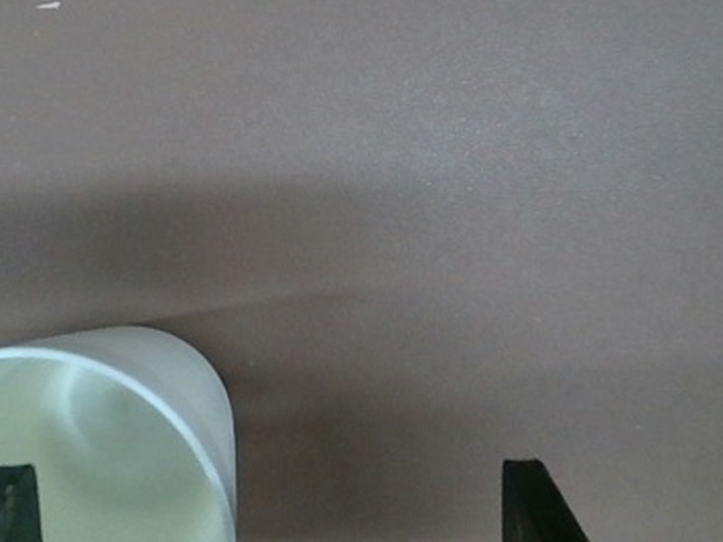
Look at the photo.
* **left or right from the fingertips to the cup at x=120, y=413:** Left
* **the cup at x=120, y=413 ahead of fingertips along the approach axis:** 5.6 cm
